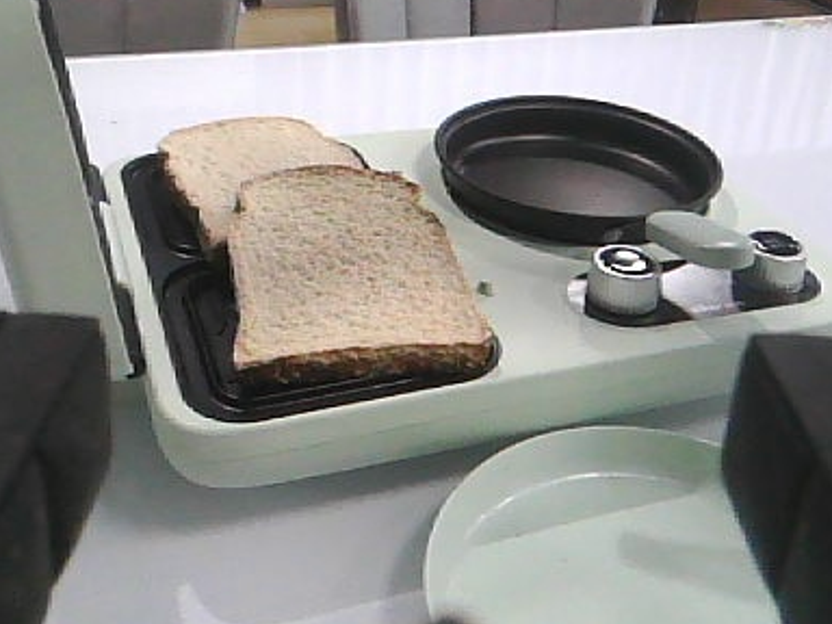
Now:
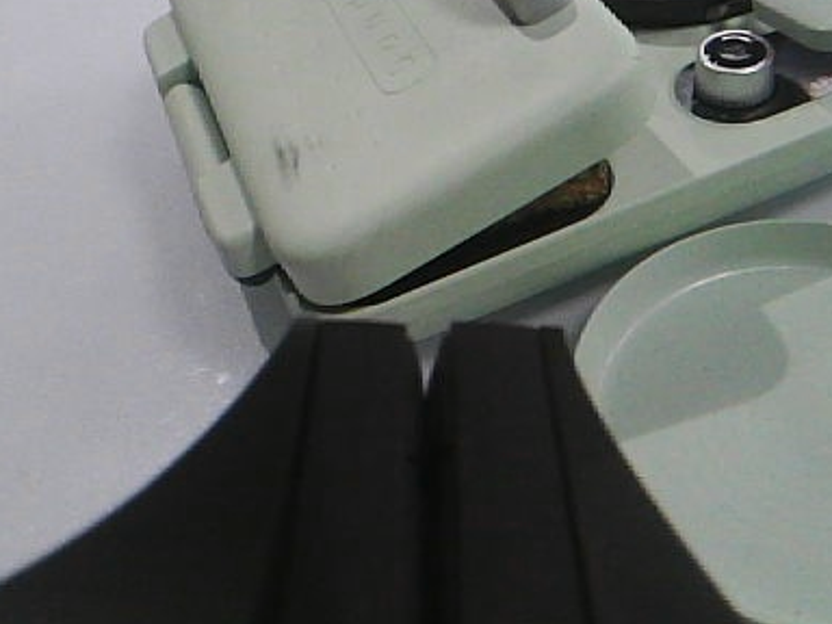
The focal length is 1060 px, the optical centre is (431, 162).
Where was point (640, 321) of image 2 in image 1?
[504, 504]
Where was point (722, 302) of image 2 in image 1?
[586, 500]
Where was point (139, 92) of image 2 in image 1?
hidden
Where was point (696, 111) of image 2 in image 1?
[586, 311]
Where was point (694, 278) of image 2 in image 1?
[562, 473]
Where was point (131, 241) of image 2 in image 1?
out of view
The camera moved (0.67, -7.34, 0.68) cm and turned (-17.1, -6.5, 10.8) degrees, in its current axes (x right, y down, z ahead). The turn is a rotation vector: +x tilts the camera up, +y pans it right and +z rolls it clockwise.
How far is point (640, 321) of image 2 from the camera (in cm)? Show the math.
Match in image 1: (504, 504)
Lens distortion: small
With the camera's turn undone = (504, 504) rotated by (17.1, 6.5, -10.8) degrees = (652, 151)
Parallax in y = 151 - 321 = -170 px
Pixels from centre = 151 - 162 = -11 px
Depth = (focal length · move down - pixels from centre · move ahead) / parallax = (1060 · (-7.34) - (-11) · 0.68) / (-170) = (-7780.4 - (-7.48)) / (-170) = -7772.92 / (-170) = 45.7 cm
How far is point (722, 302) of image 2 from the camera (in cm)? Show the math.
Match in image 1: (586, 500)
Lens distortion: small
With the camera's turn undone = (586, 500) rotated by (17.1, 6.5, -10.8) degrees = (733, 133)
Parallax in y = 133 - 302 = -169 px
Pixels from centre = 133 - 162 = -29 px
Depth = (focal length · move down - pixels from centre · move ahead) / parallax = (1060 · (-7.34) - (-29) · 0.68) / (-169) = (-7780.4 - (-19.72)) / (-169) = -7760.68 / (-169) = 45.9 cm
